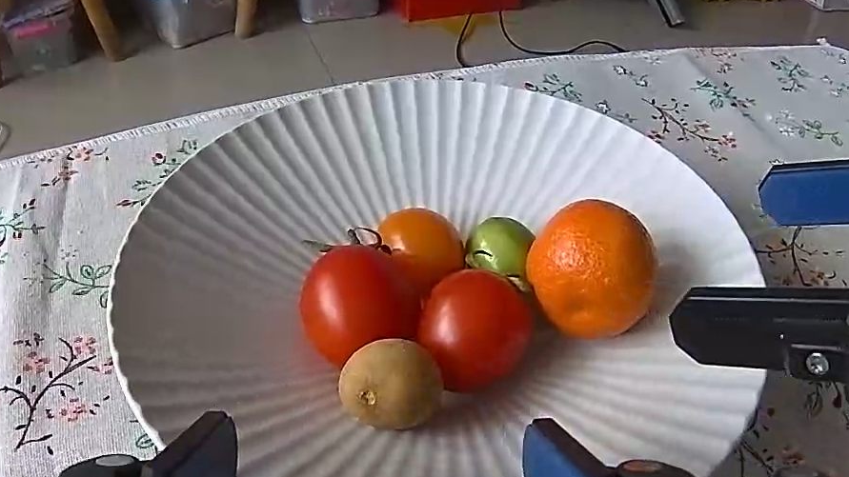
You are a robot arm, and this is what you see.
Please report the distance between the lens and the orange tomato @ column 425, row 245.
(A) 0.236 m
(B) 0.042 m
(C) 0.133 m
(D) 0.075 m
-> (A)
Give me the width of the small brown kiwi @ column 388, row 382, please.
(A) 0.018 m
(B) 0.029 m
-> (B)
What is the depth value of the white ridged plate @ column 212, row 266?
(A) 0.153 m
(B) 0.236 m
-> (B)
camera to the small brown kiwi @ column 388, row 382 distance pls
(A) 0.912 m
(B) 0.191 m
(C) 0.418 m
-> (B)
